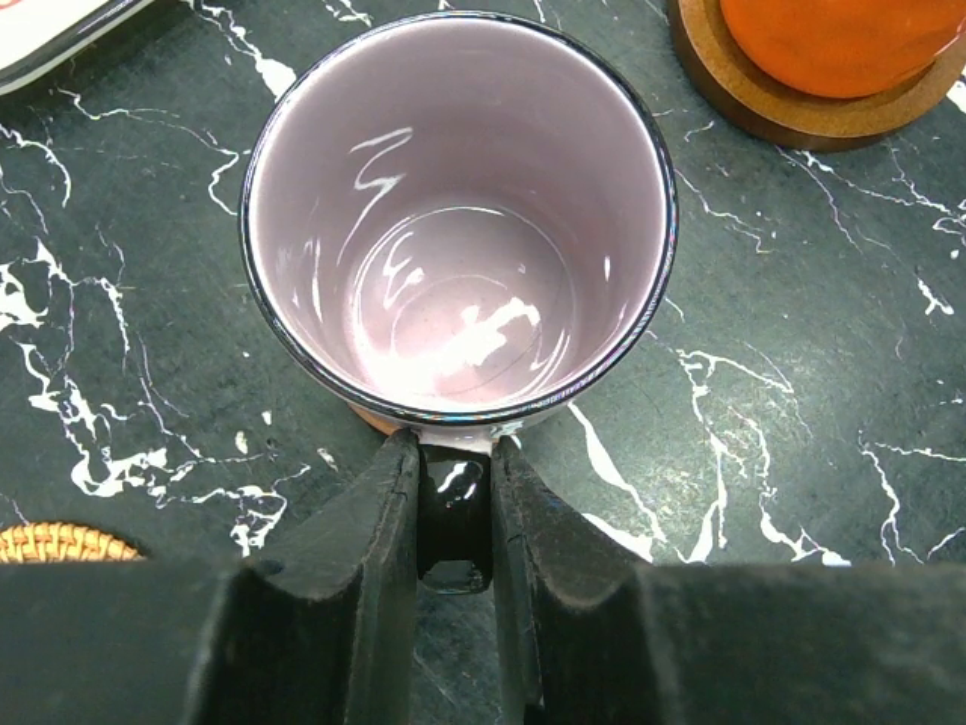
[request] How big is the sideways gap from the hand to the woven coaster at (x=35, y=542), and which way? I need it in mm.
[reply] left by 133 mm
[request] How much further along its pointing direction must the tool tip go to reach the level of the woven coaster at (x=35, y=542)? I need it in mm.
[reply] approx. 6 mm
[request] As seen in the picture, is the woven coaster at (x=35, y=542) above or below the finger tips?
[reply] below
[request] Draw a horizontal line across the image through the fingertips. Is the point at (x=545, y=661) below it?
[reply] yes
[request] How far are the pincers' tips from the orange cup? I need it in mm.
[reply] approx. 174 mm
